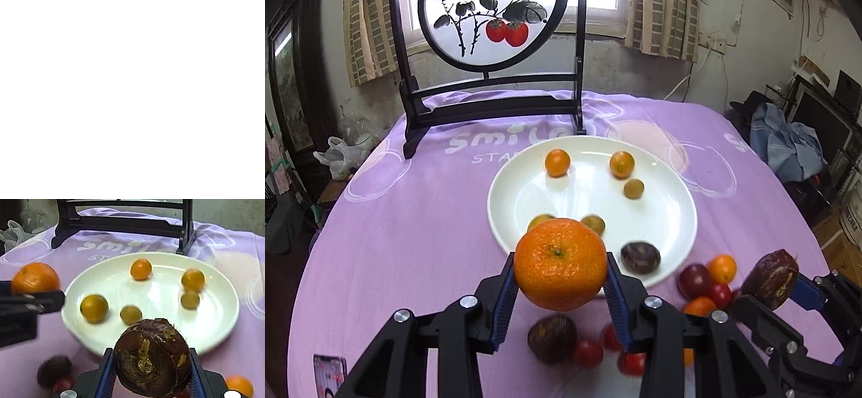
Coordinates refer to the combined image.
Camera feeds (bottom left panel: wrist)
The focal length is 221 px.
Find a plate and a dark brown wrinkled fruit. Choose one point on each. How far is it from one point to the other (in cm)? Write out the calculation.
Plate: at (225, 312), depth ≈ 30.2 cm
Dark brown wrinkled fruit: at (152, 363), depth ≈ 9.8 cm
Offset in the image plane ≈ 10.5 cm
Depth offset = 30.2 − 9.8 = 20.4 cm
Distance = √(offset in the image plane² + depth offset²) = √(10.5² + 20.4²) = 22.9 cm
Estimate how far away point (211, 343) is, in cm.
23.4
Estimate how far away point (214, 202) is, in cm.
98.9
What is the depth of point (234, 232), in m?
0.544
